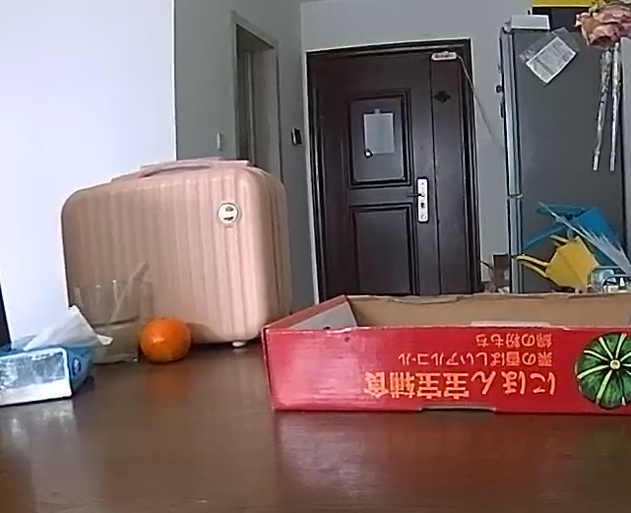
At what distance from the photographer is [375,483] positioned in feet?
1.41

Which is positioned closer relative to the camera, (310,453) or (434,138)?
(310,453)

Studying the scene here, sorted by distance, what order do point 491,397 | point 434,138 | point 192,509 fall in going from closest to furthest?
point 192,509 < point 491,397 < point 434,138

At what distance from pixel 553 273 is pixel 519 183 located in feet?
1.82

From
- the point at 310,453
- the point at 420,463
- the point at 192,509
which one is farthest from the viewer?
the point at 310,453

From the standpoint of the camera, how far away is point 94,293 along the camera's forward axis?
0.96 meters

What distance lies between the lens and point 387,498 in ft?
1.32

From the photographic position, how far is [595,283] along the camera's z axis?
8.460ft

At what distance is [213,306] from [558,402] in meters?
0.54

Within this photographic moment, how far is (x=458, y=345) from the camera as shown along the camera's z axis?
1.810ft

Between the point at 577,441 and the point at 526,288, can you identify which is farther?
the point at 526,288

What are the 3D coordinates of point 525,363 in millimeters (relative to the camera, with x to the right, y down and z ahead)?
(159, 80, 536)

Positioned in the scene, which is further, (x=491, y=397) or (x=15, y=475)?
(x=491, y=397)

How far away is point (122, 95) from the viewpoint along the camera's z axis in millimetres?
3255

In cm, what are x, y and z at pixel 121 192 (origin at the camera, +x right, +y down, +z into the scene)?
(-26.2, -9.3, 97.0)

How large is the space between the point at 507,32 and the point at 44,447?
3.22 meters

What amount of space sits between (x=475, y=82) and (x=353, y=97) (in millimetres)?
873

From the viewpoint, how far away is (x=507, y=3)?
193.13 inches

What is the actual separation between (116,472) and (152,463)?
29 mm

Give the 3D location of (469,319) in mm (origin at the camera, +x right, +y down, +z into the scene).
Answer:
(161, 65, 760)

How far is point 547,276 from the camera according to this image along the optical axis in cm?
305.6

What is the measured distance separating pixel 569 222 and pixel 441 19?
8.765 feet

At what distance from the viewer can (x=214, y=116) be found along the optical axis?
144.99 inches
